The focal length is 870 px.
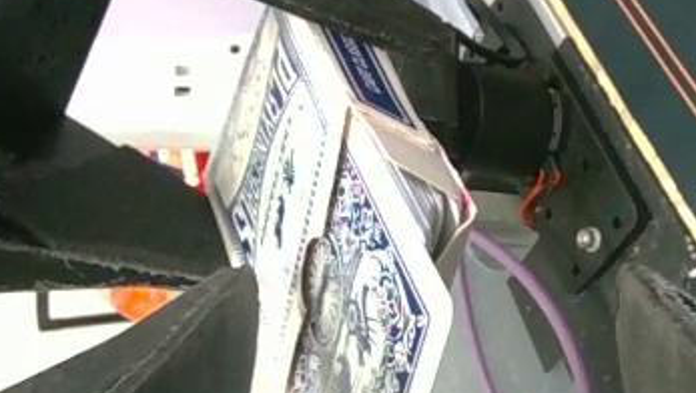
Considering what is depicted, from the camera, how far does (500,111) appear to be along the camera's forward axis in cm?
46.4

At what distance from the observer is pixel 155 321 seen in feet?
0.38

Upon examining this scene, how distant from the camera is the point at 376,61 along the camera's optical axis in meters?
0.17

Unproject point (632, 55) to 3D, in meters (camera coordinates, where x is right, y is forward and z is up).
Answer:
(0.152, 0.449, 0.075)

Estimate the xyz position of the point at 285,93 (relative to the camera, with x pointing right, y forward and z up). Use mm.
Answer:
(-12, 175, 21)

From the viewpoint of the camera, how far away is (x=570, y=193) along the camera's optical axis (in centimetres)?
47.6

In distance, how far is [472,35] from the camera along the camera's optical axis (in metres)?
0.58

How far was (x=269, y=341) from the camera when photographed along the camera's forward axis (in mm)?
172

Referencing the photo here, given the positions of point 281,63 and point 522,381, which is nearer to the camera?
point 281,63

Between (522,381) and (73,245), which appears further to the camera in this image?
(522,381)

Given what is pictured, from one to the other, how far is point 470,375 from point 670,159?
211mm

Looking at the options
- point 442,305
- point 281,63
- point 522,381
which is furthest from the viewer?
point 522,381

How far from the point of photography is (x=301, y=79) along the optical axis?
0.17m

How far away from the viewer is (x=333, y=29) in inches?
6.81

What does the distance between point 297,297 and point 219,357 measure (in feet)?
0.12

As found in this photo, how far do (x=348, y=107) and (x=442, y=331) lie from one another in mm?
46

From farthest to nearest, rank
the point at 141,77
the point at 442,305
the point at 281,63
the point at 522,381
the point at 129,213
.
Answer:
the point at 522,381
the point at 141,77
the point at 129,213
the point at 281,63
the point at 442,305

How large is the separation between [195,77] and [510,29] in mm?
207

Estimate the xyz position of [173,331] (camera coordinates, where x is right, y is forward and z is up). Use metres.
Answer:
(-0.021, 0.112, -0.017)

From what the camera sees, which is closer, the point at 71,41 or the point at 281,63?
the point at 281,63

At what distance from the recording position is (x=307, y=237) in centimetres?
15.7

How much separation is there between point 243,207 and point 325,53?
2.04 inches

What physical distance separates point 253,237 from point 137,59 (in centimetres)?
27.2
